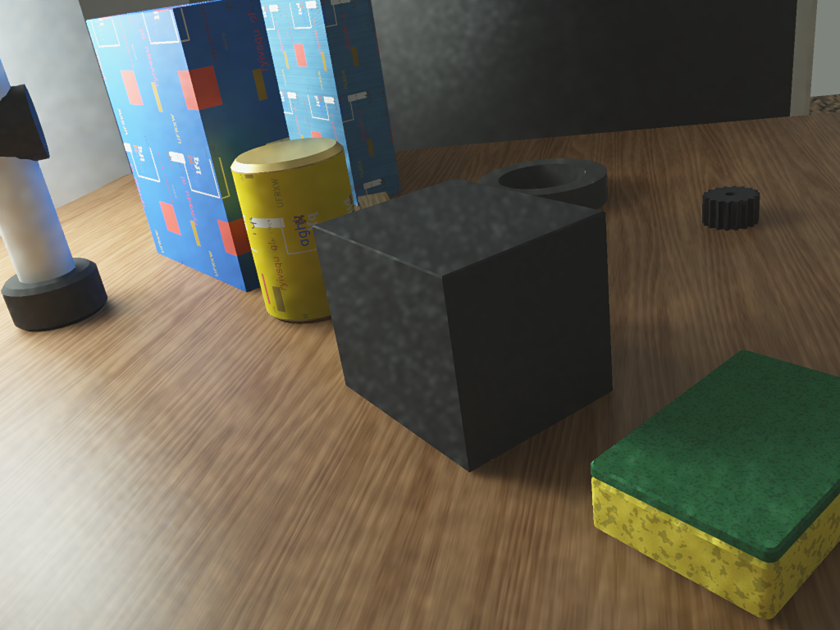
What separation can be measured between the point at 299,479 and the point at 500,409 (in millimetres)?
99

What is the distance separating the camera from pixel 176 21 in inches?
19.46

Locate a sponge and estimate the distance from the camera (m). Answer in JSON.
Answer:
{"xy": [732, 481], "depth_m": 0.262}

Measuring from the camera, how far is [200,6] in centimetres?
50.2

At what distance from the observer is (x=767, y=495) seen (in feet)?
0.83

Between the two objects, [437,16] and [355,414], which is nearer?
[355,414]

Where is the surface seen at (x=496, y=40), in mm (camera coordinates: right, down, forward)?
(118, -422, 1162)

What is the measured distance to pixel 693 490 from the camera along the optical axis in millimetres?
260

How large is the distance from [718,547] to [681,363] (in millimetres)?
162

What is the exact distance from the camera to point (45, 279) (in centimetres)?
55.9

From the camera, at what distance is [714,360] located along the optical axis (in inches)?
15.49

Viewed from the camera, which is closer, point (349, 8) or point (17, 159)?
point (17, 159)

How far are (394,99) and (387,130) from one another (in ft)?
1.74

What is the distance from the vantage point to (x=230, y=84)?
528mm

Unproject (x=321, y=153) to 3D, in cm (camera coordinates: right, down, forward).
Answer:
(-6.2, -10.0, 47.1)

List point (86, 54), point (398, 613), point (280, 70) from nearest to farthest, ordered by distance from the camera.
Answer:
point (398, 613), point (280, 70), point (86, 54)

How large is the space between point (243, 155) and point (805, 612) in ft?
1.32

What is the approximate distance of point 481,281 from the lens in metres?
0.31
